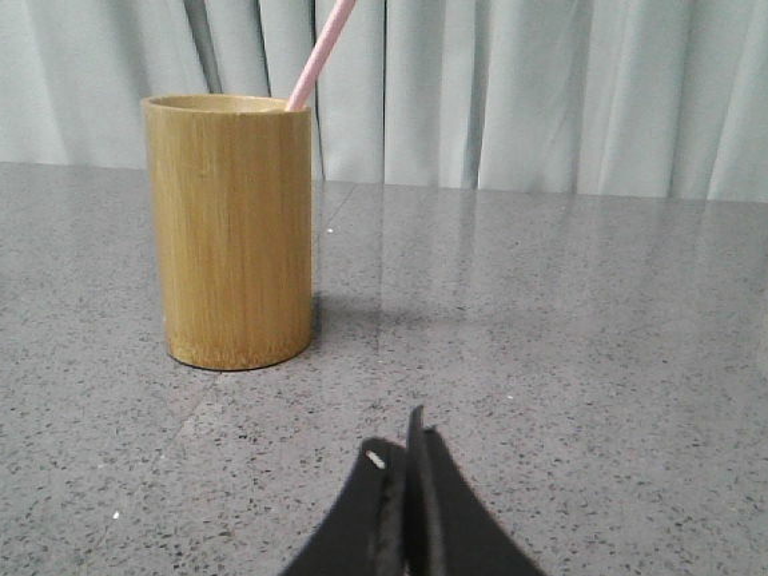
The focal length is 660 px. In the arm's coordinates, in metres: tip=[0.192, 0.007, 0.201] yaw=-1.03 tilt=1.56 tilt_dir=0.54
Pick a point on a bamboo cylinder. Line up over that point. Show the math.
Bamboo cylinder: pixel (231, 227)
Spot straight below the gripper: below the image
Offset right in the image ≈ -0.080 m
Offset up in the image ≈ 0.208 m
Image right, in the arm's axes = (cos(yaw), sin(yaw)) = (cos(-1.03), sin(-1.03)) = (0.515, -0.857)
Image up, in the arm's axes = (-sin(yaw), cos(yaw)) = (0.857, 0.515)
Move = offset right · image right + offset up · image up = -0.080 · (0.515, -0.857) + 0.208 · (0.857, 0.515) = (0.137, 0.176) m
Goal = tip + move = (0.192, 0.007) + (0.137, 0.176) = (0.329, 0.183) m
Length of the move = √(0.137² + 0.176²) = 0.223 m
Lined up before the move (within 0.02 m)? 0.223 ≥ 0.02, so no
